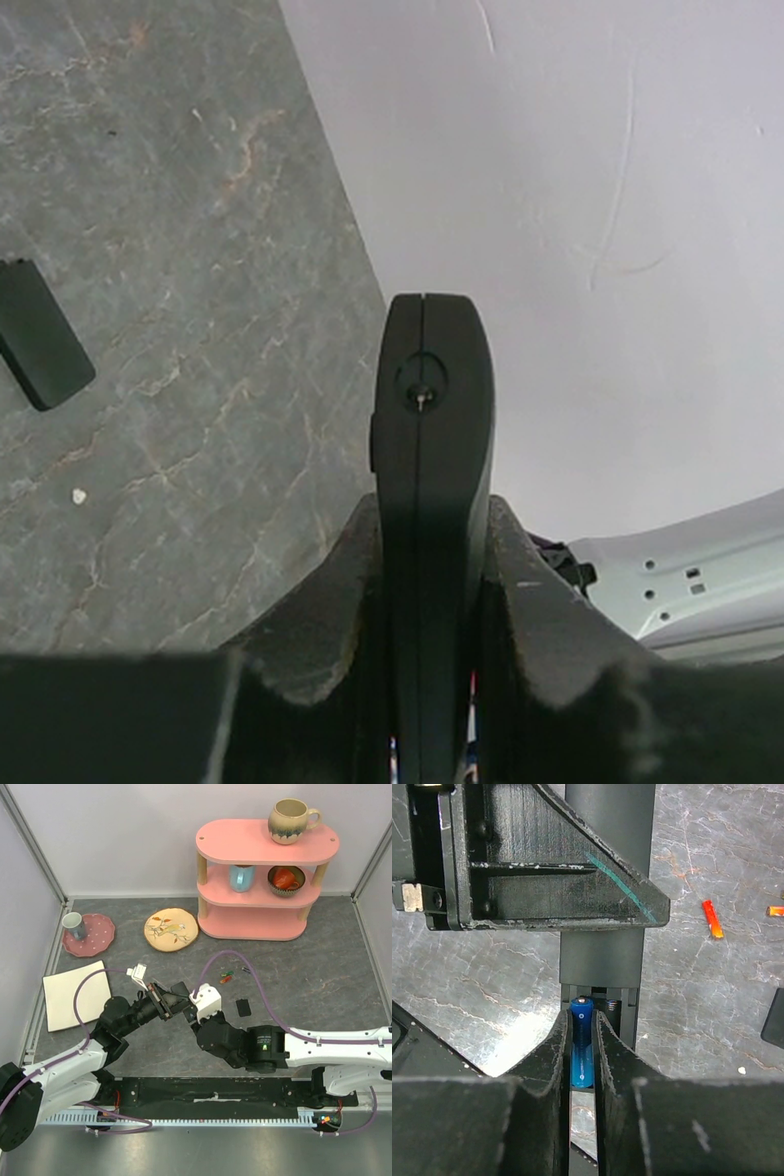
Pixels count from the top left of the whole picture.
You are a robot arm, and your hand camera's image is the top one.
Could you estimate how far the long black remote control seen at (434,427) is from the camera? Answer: 8.7 cm
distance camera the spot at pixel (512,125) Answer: 73.3 cm
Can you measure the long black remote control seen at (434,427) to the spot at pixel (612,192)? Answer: 69.9 cm
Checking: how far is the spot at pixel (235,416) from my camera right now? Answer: 46.8 cm
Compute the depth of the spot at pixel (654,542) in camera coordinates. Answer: 49.7 cm
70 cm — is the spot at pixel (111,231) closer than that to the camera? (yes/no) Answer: yes
